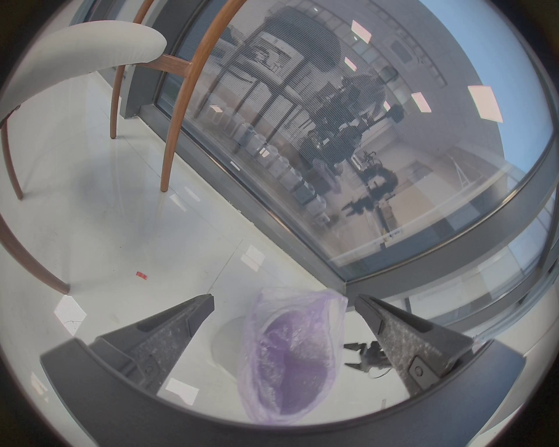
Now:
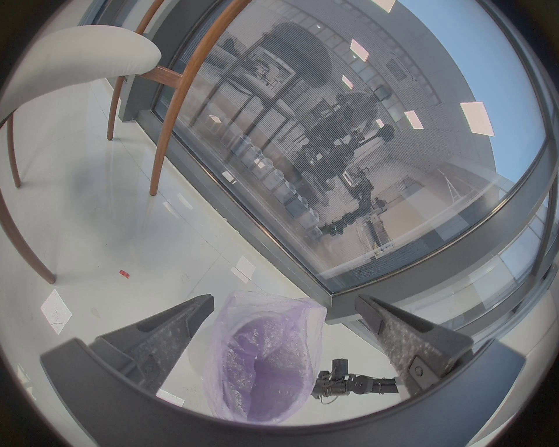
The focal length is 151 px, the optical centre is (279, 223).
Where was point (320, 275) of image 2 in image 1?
[332, 263]
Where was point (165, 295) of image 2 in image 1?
[179, 291]
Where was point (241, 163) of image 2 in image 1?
[245, 152]
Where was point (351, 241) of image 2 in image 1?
[360, 226]
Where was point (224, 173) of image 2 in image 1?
[231, 162]
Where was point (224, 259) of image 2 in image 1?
[234, 250]
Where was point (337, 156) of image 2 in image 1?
[345, 139]
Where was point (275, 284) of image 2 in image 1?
[286, 272]
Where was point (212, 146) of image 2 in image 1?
[215, 137]
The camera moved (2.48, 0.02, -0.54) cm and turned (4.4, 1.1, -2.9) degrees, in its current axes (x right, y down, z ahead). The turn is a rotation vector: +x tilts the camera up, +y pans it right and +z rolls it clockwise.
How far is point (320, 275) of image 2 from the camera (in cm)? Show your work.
Match in image 1: (332, 263)
Lens distortion: small
With the camera's turn undone = (332, 263) rotated by (-4.4, -1.1, 2.9) degrees = (328, 278)
Shift in x = 328 - 320 = 8 px, too small to triangulate
Estimated depth ≈ 77.2 cm
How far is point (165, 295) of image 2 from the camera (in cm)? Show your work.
Match in image 1: (179, 291)
Lens distortion: too large to triangulate
Estimated depth ≈ 35.1 cm
